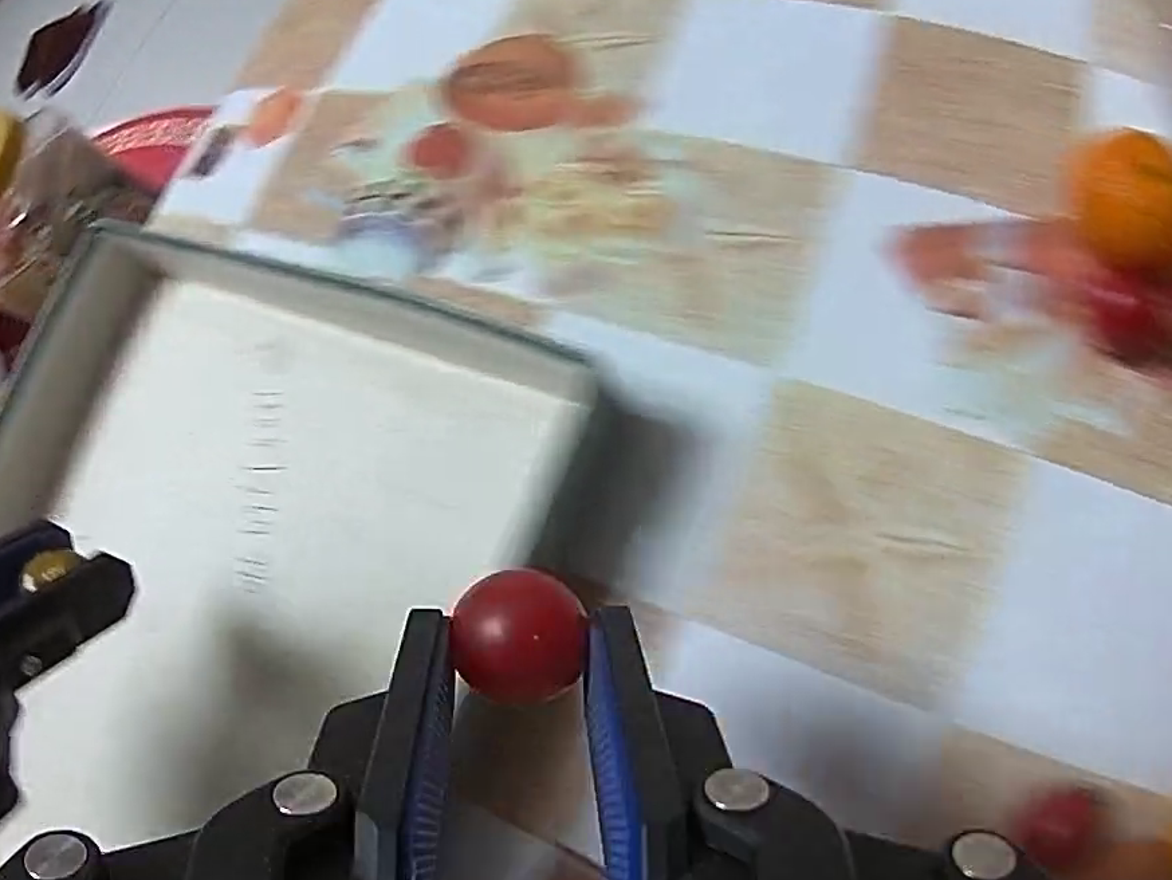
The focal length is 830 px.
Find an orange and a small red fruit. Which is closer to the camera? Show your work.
Orange: pixel (1132, 199), depth: about 14.6 cm
Small red fruit: pixel (518, 635), depth: about 11.5 cm
Depths: 11.5 < 14.6
Answer: small red fruit
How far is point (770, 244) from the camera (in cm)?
20.8
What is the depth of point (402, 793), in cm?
7.8
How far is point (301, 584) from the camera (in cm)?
22.4
